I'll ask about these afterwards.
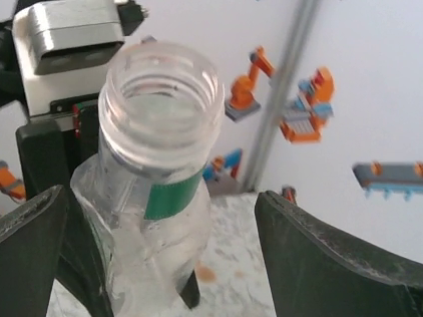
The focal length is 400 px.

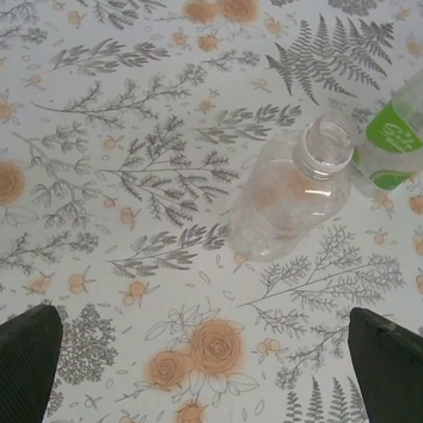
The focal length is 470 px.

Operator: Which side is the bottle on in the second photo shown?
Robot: right
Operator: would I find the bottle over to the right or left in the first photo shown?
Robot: left
